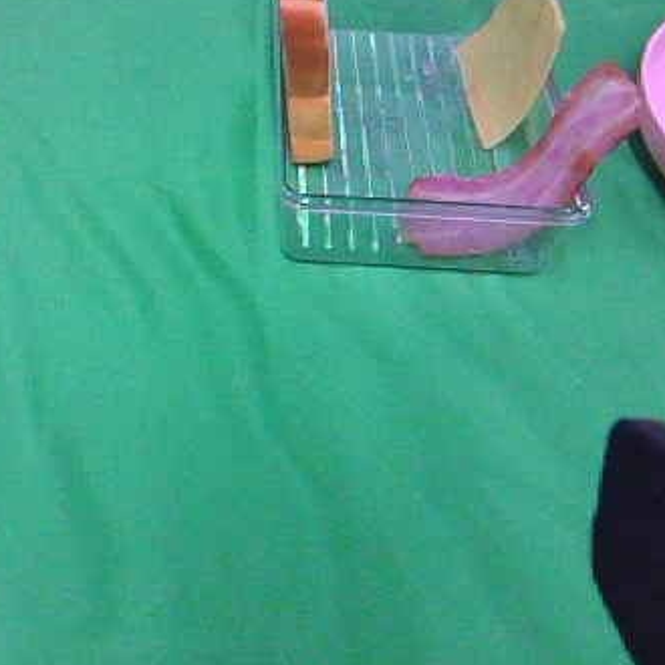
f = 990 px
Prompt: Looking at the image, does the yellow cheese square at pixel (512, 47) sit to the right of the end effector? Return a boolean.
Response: true

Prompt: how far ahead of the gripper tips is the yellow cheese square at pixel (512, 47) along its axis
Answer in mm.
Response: around 411 millimetres

